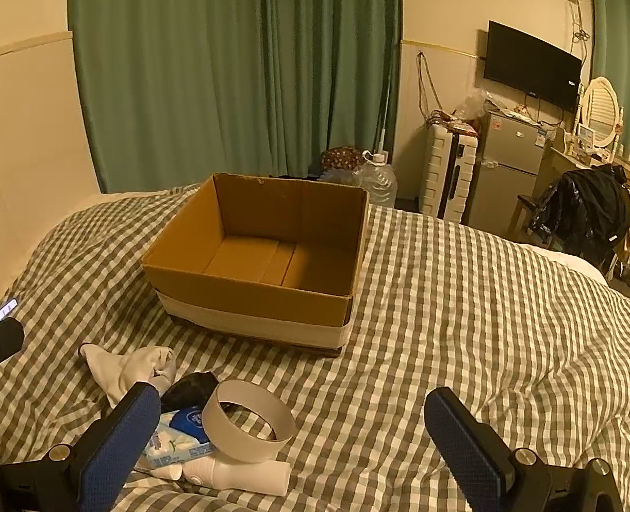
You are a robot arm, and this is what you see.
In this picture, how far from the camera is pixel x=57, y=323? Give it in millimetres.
Looks like 282 mm.
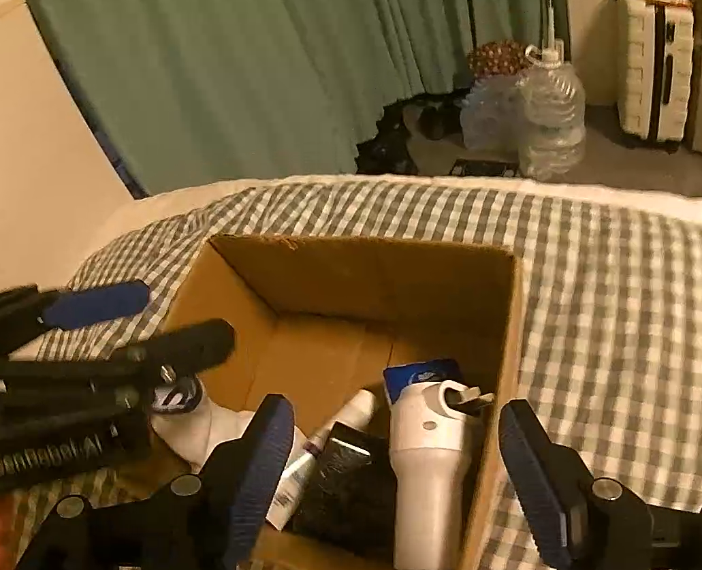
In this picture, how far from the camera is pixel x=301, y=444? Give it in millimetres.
Looks like 281 mm.
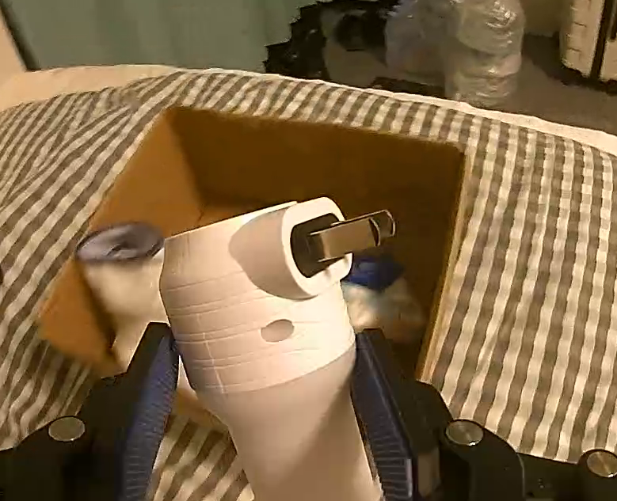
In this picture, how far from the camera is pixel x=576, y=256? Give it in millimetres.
Looks like 335 mm.
